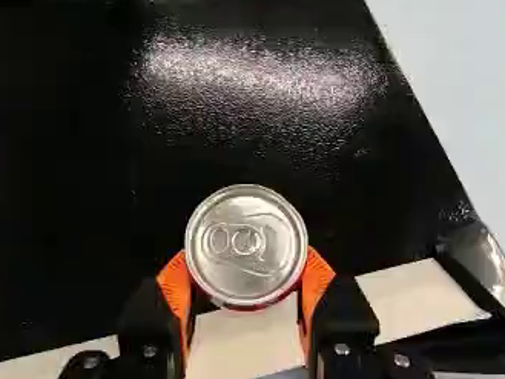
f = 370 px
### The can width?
About 0.06 m across.

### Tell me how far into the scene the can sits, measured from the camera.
About 0.17 m.

